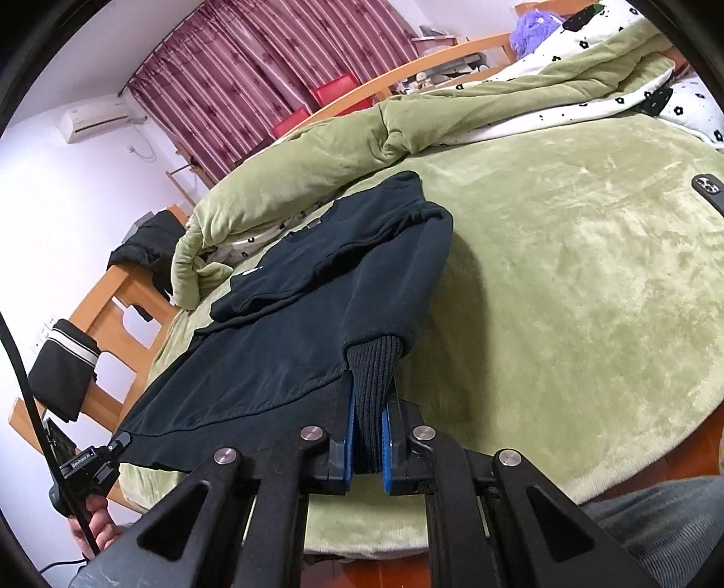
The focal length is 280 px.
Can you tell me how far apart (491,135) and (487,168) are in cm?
17.3

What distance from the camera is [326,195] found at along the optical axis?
0.76 metres

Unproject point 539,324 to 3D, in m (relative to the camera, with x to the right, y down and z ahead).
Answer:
(0.141, 0.013, 0.198)

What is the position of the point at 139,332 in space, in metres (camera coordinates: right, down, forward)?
(-0.944, 0.098, 0.866)

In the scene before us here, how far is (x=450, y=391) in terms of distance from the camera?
0.686 feet

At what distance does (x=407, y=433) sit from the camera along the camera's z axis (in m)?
0.08

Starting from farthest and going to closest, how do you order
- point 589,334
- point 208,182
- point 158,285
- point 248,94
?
point 208,182, point 248,94, point 158,285, point 589,334

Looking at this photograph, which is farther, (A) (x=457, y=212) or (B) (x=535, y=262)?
(A) (x=457, y=212)

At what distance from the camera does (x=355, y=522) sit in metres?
0.18

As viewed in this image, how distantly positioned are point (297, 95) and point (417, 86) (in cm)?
103.3

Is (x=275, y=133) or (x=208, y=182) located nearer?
(x=275, y=133)

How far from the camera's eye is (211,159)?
6.742 feet

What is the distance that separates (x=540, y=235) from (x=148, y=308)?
1.24m

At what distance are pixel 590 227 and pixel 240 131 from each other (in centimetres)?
264.5

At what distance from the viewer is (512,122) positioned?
0.45 metres

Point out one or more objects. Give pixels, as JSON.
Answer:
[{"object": "white air conditioner", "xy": [97, 118]}]

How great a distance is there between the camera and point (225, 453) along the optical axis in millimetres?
64

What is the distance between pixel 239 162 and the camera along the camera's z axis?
2.10 m
